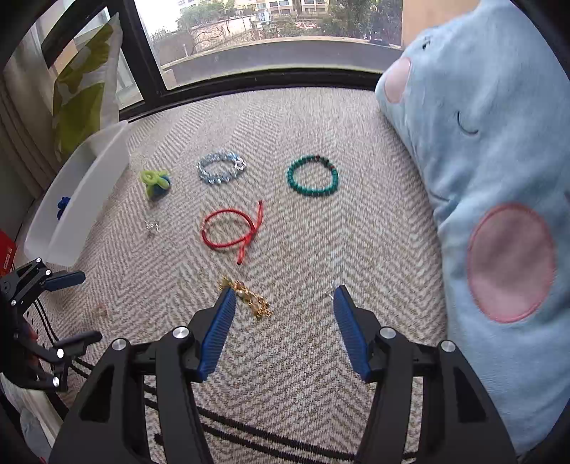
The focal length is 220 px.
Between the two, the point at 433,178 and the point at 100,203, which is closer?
the point at 433,178

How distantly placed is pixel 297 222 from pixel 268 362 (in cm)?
12.7

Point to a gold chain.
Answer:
(249, 298)

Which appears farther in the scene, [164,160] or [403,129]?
[164,160]

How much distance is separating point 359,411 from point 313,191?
20.6 cm

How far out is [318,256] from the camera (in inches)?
7.39

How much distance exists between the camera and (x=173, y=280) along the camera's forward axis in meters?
0.192

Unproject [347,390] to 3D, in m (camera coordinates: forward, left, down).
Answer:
(0.129, -0.048, 0.114)

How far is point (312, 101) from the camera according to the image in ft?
1.096

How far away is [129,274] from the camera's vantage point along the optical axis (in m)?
0.201

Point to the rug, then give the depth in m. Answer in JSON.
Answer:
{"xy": [303, 250], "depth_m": 0.192}

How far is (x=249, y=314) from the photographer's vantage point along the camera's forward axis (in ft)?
0.554

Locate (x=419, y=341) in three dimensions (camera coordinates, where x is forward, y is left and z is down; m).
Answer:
(0.137, -0.111, 0.085)

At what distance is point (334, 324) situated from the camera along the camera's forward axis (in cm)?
15.7

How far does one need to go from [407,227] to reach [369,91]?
33.5cm

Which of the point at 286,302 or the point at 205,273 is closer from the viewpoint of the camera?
the point at 286,302

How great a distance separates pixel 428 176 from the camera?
167 mm

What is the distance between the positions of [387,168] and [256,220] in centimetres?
16.7

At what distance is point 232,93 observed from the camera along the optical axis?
0.401 metres
